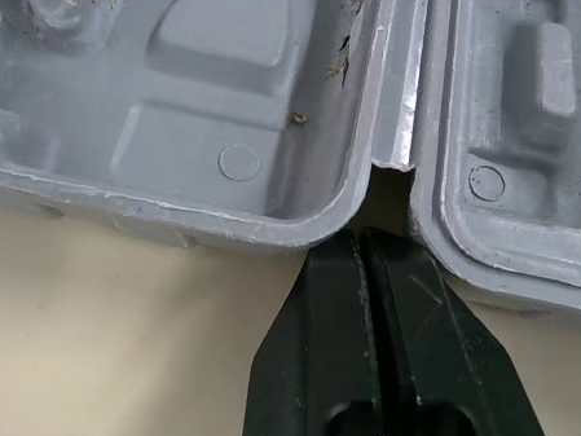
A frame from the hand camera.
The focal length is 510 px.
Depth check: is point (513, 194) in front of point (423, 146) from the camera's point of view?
Nope
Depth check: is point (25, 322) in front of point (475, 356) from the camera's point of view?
Nope
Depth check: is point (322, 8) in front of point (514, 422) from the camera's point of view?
Nope
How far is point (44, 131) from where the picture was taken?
9.7 centimeters
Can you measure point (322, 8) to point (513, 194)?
5.9 centimeters
